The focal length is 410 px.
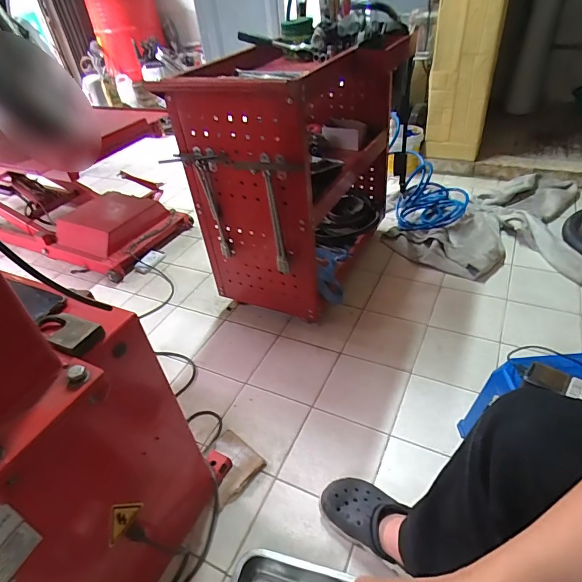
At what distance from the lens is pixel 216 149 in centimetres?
99.9

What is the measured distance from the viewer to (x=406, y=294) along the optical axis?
139.9cm

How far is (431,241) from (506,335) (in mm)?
505

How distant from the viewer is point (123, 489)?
0.938 metres

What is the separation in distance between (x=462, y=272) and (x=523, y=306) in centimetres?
22.7

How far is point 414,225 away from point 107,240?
4.200 feet

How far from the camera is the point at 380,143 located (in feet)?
4.882

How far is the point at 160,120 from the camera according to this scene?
1562 mm

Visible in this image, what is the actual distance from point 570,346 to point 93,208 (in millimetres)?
2157

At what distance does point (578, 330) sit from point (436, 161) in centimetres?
131.0

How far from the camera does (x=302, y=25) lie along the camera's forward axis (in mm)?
1191

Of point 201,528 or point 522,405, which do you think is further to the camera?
point 201,528

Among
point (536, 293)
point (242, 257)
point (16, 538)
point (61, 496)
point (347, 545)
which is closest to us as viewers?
point (16, 538)

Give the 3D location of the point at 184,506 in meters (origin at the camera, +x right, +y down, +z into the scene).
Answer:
(-0.238, 0.483, 0.908)

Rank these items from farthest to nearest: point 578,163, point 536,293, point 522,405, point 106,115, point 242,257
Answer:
point 578,163
point 106,115
point 536,293
point 242,257
point 522,405

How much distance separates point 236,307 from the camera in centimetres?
140.3

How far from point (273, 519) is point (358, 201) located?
1.196 metres

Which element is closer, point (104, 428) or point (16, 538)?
point (16, 538)

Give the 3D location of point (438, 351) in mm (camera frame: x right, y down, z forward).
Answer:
(430, 176, 1181)

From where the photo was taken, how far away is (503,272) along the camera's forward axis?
1466 mm

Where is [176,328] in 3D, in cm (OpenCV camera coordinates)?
(-38.4, 12.5, 136.2)

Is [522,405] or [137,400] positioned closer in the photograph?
[522,405]

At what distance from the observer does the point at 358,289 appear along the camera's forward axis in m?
1.486
